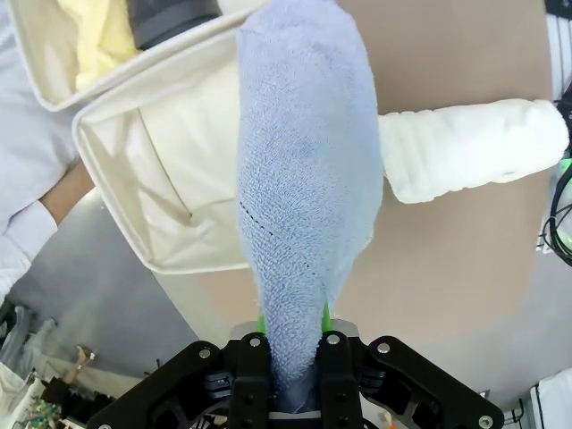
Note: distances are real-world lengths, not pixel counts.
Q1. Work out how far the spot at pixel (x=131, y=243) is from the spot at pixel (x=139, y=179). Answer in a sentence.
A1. They're about 9.3 centimetres apart.

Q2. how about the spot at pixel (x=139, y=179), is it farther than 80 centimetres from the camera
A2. no

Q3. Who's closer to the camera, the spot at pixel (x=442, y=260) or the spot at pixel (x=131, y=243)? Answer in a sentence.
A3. The spot at pixel (x=131, y=243) is closest.

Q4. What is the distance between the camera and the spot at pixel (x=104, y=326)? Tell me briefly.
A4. 256.9 centimetres, roughly.

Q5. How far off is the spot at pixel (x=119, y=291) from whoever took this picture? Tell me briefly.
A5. Maybe 217.6 centimetres.

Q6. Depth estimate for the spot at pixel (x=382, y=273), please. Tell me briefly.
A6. 49.1 centimetres or so.

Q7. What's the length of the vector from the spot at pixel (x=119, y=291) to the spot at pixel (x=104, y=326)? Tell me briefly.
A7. ~74.0 centimetres

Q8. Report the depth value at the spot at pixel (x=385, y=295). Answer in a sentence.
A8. It's 51.7 centimetres away.

